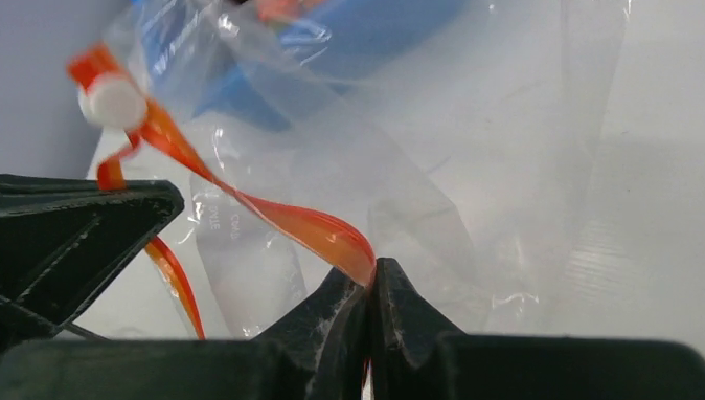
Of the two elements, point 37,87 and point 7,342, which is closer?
point 7,342

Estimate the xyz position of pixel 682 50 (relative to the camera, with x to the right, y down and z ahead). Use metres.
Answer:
(0.258, -0.117, 0.339)

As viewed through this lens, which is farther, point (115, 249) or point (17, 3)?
point (17, 3)

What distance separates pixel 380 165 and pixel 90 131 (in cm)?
44.9

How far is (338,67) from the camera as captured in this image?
18.40 inches

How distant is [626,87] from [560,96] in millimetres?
50

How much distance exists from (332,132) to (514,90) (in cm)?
17.9

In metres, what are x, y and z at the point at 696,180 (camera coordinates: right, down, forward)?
(0.251, -0.014, 0.314)

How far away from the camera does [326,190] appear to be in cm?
44.6

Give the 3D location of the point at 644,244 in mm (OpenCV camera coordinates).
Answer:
(215, 33, 318)

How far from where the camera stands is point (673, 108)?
1.089 ft

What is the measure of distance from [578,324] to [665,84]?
198mm

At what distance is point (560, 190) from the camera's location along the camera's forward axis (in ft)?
1.16

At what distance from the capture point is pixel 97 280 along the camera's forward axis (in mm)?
218

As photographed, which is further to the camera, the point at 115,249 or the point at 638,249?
the point at 638,249

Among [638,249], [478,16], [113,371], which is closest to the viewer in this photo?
[113,371]

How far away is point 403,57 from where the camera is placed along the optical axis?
17.56 inches

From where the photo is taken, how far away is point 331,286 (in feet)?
0.38

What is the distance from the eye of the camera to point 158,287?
0.51 metres

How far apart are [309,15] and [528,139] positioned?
0.719 ft

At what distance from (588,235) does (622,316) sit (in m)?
0.06

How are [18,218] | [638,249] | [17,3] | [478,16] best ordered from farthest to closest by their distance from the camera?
[17,3] → [478,16] → [638,249] → [18,218]

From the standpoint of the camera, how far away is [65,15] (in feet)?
1.94
